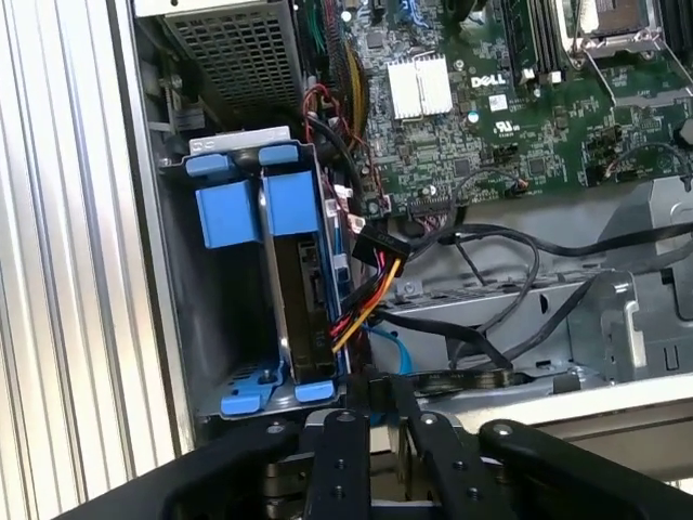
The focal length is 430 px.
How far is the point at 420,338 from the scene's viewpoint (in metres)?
0.24

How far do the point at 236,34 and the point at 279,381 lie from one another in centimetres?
16.7

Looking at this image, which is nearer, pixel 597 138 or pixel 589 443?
pixel 589 443

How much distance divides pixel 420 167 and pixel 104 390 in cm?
30.8

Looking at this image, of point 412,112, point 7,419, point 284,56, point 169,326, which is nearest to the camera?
point 169,326

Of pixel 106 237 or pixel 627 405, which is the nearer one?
pixel 627 405

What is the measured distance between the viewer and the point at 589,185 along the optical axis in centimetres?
32.8

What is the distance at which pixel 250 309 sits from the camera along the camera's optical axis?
0.997 feet

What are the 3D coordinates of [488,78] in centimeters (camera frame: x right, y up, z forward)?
(10.8, 14.3, 32.6)

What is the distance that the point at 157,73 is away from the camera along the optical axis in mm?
201

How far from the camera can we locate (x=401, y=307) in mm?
267

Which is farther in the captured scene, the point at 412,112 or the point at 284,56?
the point at 412,112

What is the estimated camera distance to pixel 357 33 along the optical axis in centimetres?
32.3

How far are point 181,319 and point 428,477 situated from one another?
13.6 cm

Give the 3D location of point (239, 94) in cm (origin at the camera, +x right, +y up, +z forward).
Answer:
(-6.7, 10.6, 26.4)

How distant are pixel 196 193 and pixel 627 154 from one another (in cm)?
32.1

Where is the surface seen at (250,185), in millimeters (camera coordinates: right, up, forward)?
(-44, 36, 194)

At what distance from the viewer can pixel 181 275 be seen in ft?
0.65

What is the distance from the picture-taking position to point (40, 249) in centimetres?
34.0

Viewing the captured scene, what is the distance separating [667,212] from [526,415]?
0.16m

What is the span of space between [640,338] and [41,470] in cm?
42.6

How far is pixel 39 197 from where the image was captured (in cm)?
34.0

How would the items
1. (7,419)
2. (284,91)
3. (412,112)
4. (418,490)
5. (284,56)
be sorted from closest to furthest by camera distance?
(418,490) → (284,56) → (284,91) → (412,112) → (7,419)
